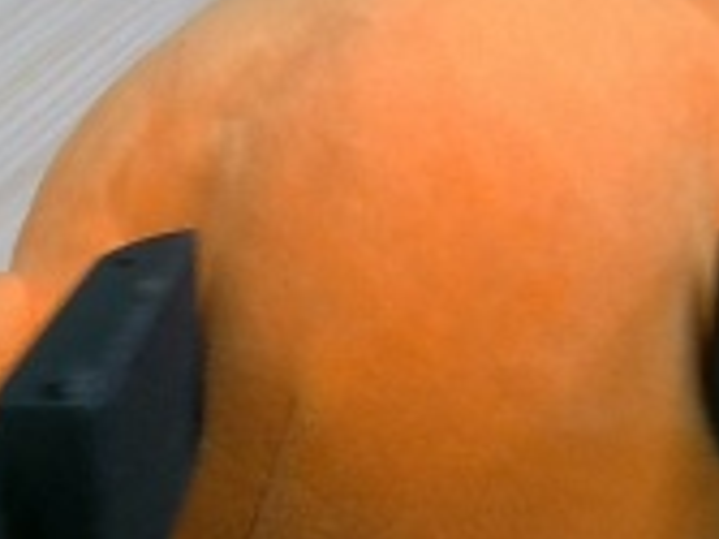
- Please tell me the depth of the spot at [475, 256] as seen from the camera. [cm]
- 8.6 cm
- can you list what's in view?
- a big smooth orange thing, a light grey streaky surface and dark gripper fingers at the edges.
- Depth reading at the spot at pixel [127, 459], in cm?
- 7.0 cm
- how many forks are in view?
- none
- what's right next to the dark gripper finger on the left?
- a big rounded orange thing
